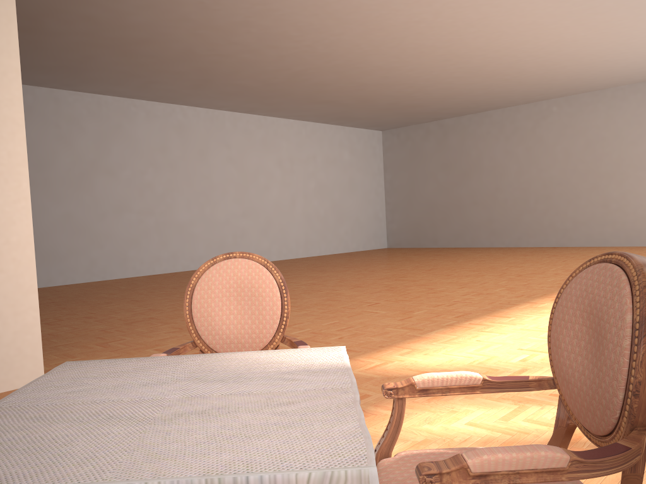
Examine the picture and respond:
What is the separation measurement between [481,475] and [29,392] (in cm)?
98

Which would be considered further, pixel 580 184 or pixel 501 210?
pixel 501 210

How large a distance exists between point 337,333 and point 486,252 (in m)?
10.4

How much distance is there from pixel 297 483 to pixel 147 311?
6.76 m

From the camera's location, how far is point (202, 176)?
13.9 metres

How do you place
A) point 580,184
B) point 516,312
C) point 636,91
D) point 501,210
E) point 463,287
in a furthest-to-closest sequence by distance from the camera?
point 501,210 > point 580,184 > point 636,91 > point 463,287 > point 516,312

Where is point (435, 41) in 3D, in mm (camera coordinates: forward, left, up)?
(9589, -1930, 3550)

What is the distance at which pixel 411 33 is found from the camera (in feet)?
29.7

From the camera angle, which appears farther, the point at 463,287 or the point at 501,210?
the point at 501,210

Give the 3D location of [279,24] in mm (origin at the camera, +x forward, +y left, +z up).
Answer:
(8376, 647, 3356)

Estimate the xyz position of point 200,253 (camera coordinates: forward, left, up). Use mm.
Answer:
(13843, 3036, -105)

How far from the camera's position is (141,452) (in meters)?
0.88

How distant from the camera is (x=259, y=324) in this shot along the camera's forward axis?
2004mm

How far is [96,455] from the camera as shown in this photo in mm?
881

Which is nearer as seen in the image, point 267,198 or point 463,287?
point 463,287

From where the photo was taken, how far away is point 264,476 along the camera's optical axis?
0.78 metres

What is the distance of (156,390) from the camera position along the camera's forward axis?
122cm

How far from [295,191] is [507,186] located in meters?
6.12

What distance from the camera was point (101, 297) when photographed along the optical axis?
29.4ft

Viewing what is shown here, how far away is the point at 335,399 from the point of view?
110cm

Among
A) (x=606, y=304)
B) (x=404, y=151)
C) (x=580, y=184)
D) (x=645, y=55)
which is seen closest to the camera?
(x=606, y=304)

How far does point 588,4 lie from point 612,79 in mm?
5700

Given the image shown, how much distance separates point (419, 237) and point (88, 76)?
11.2m
